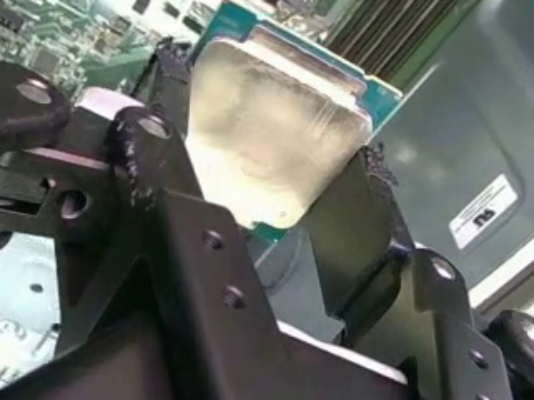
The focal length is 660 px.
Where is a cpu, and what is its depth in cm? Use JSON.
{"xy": [271, 152], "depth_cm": 14.9}
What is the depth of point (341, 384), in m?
0.09
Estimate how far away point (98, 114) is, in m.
0.12
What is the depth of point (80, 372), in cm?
6.7
